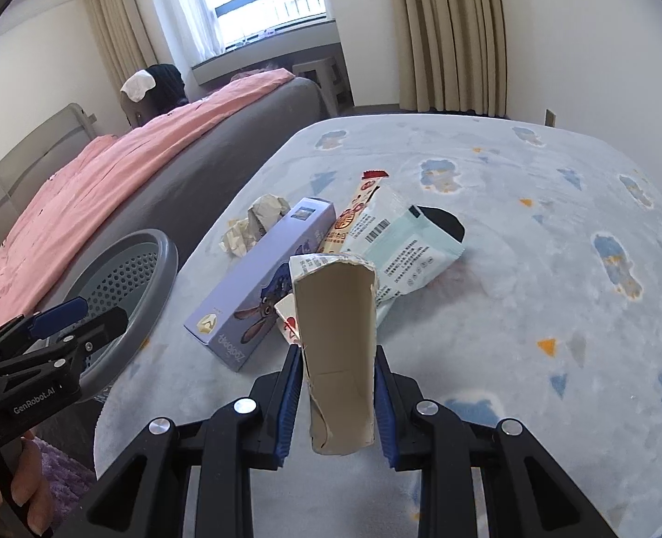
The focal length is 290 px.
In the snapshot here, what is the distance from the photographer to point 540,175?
0.916 feet

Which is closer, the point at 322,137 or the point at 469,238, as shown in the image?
the point at 469,238

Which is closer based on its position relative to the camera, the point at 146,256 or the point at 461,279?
the point at 461,279

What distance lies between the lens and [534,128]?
1.248 ft

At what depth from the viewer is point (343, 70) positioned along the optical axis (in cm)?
179.3

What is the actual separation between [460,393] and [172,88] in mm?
2254

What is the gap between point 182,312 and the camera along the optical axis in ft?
0.805

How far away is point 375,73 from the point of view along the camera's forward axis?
1.594m

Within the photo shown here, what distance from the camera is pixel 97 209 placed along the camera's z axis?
16.09 inches

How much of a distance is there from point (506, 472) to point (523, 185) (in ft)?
1.073

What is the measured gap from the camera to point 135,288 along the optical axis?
409 mm

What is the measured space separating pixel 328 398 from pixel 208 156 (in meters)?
0.645

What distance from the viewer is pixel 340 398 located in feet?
0.310

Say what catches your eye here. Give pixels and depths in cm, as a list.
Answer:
- upright milk carton [338,351]: 9.0 cm

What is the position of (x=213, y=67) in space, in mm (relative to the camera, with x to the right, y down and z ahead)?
(-1046, -1805, 1913)

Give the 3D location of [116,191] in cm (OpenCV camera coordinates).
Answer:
(-43.0, -16.1, 43.9)

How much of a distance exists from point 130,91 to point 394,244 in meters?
2.111
